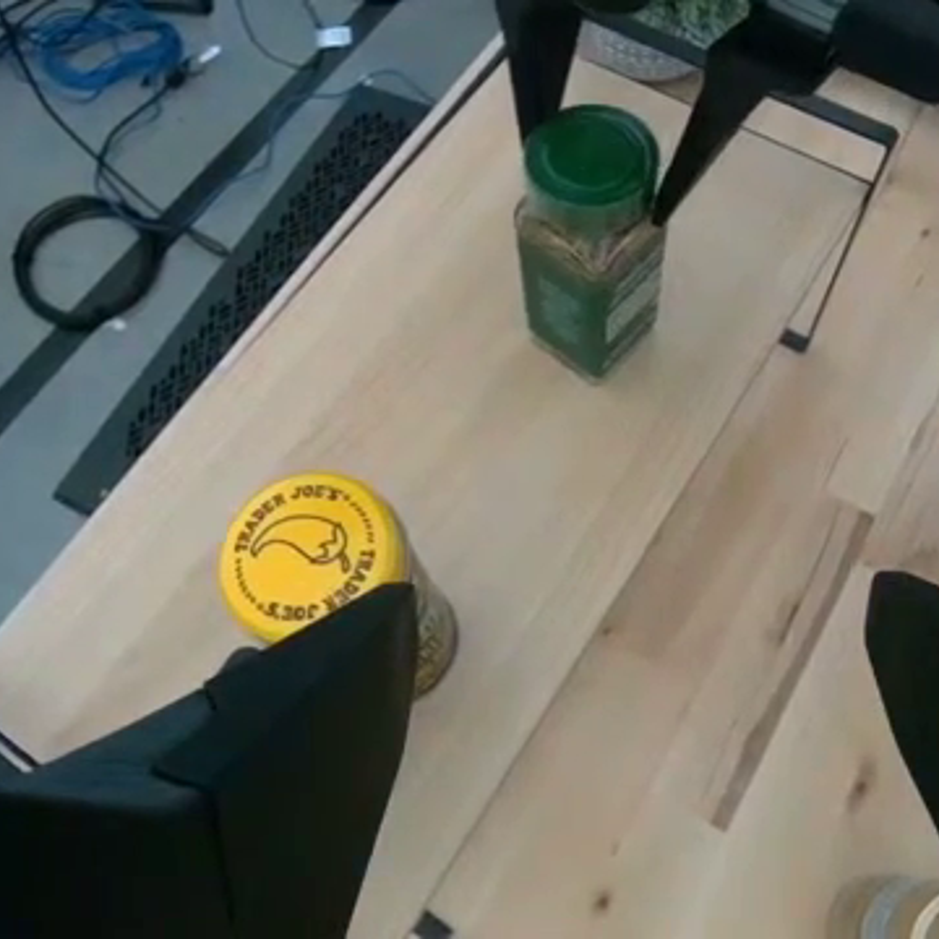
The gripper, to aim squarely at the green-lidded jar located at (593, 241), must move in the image up.
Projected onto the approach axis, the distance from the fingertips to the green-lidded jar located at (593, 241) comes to 19.8 centimetres.
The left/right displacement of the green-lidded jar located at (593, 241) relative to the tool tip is 0.2 centimetres left.
